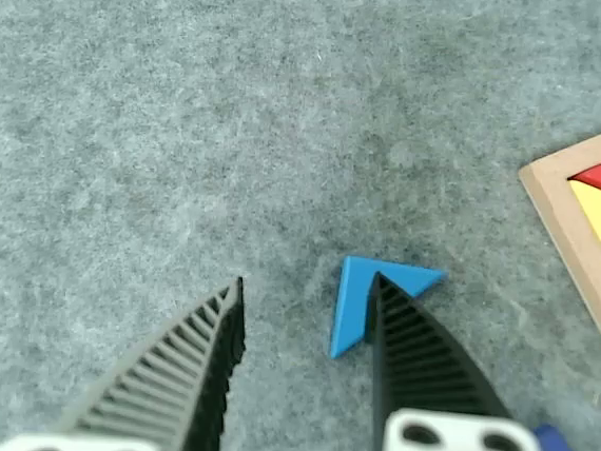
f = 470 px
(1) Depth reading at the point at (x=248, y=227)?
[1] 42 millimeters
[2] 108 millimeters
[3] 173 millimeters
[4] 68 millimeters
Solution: 3
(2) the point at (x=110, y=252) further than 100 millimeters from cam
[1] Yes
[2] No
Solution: 1
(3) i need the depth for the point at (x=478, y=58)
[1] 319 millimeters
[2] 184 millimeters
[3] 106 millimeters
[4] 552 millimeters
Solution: 2
